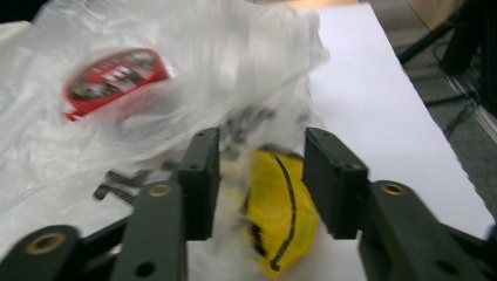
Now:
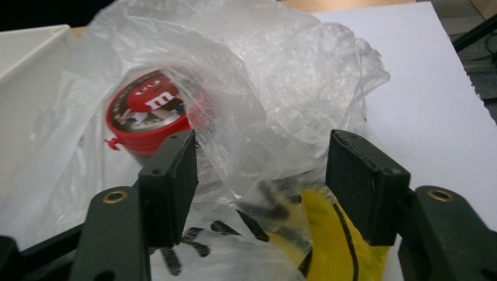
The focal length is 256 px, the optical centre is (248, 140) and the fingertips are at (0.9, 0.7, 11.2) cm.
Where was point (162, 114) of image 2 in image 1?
[119, 84]
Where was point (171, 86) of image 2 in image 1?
[131, 62]
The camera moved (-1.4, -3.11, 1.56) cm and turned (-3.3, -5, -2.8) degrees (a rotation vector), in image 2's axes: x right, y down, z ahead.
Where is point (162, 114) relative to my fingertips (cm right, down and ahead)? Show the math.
Match in image 1: (119, 84)
Lens distortion: small
Corrected for the turn = (119, 84) rotated by (3.3, 5, 2.8) degrees = (147, 65)
Parallax in y = 65 − 114 = -49 px
Pixels from centre = 65 − 140 = -75 px
Depth = (focal length × move down − pixels from centre × move ahead) ÷ parallax = (256 × (-3.11) − (-75) × 1.56) ÷ (-49) = (-796.16 − (-117)) ÷ (-49) = -679.16 ÷ (-49) = 13.9 cm
Right of the camera = (x − centre x) × depth ÷ focal length = (162 − 248) × 13.9 ÷ 256 = -4.7 cm
Down from the camera = (y − centre y) × depth ÷ focal length = (114 − 140) × 13.9 ÷ 256 = -1.4 cm
Offset = (right, down, depth) − fingertips = (-4.7, -1.4, 13.9) − (0.9, 0.7, 11.2) = (-5.6, -2.1, 2.7) cm
Would the fingertips close on that exact spot? no
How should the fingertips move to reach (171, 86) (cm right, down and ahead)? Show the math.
Match in image 1: (131, 62)
Lens distortion: small
Corrected for the turn = (131, 62) rotated by (3.3, 5, 2.8) degrees = (159, 44)
Parallax in y = 44 − 86 = -42 px
Pixels from centre = 44 − 140 = -96 px
Depth = (focal length × move down − pixels from centre × move ahead) ÷ parallax = (256 × (-3.11) − (-96) × 1.56) ÷ (-42) = (-796.16 − (-149.76)) ÷ (-42) = -646.4 ÷ (-42) = 15.4 cm
Right of the camera = (x − centre x) × depth ÷ focal length = (171 − 248) × 15.4 ÷ 256 = -4.6 cm
Down from the camera = (y − centre y) × depth ÷ focal length = (86 − 140) × 15.4 ÷ 256 = -3.2 cm
Offset = (right, down, depth) − fingertips = (-4.6, -3.2, 15.4) − (0.9, 0.7, 11.2) = (-5.5, -3.9, 4.2) cm
Would the fingertips close on that exact spot? no
